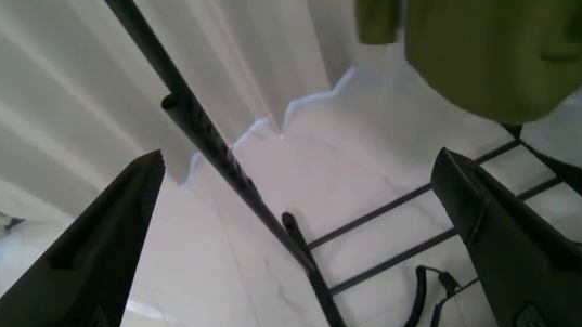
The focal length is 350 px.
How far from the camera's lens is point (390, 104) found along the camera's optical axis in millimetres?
1229

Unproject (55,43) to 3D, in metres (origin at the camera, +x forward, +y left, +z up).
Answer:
(0.817, 0.570, 0.291)

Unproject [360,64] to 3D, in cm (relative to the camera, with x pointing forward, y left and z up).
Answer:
(129.6, -24.9, 35.8)

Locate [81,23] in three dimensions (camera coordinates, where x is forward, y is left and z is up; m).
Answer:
(0.841, 0.518, 0.349)

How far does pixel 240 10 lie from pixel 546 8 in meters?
0.72

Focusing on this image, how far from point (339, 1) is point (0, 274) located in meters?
1.55

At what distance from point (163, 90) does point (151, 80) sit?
0.05 meters

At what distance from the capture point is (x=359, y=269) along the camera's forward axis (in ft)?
3.16

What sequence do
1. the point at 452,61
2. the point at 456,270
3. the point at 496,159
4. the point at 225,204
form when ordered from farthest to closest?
the point at 225,204
the point at 496,159
the point at 456,270
the point at 452,61

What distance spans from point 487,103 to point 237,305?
80.1 centimetres

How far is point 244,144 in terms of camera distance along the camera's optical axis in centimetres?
130.9

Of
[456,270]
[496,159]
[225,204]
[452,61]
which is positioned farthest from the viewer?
[225,204]

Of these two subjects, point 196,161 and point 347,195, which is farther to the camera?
point 196,161

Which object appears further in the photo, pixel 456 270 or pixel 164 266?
pixel 164 266

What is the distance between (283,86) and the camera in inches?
48.94

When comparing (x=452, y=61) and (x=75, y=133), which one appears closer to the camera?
(x=452, y=61)

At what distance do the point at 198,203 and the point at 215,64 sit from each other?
47.7cm

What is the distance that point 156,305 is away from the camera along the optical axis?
41.21 inches

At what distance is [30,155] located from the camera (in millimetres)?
1035

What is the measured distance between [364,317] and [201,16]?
899 mm

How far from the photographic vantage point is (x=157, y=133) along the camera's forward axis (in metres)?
1.15

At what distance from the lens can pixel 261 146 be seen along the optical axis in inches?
50.60

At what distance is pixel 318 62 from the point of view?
3.922 ft
